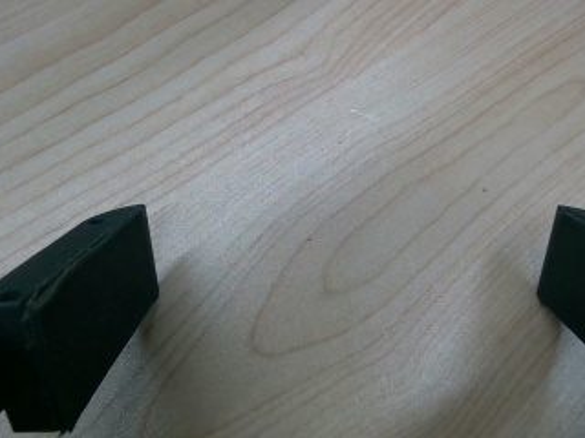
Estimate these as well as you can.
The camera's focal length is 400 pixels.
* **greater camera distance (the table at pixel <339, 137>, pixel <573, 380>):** the table at pixel <339, 137>
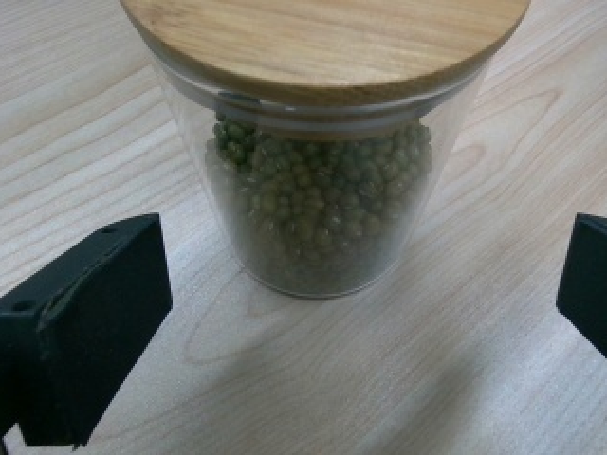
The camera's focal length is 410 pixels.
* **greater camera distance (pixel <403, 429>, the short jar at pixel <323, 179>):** pixel <403, 429>
